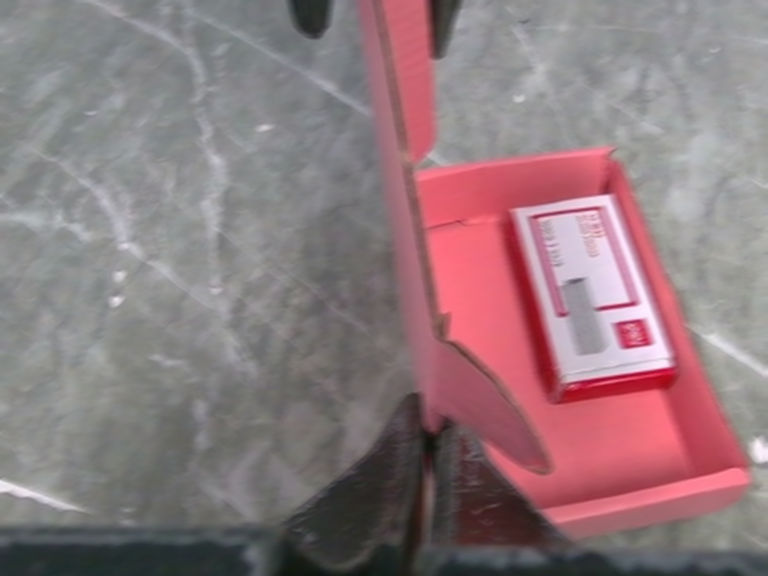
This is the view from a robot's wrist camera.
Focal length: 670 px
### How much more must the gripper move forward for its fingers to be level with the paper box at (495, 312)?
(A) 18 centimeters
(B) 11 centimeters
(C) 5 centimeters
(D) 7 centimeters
D

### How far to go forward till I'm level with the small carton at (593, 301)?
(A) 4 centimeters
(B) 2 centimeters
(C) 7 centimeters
C

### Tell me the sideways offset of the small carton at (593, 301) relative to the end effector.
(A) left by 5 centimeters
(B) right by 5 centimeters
B

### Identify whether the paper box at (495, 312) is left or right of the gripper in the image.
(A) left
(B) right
B

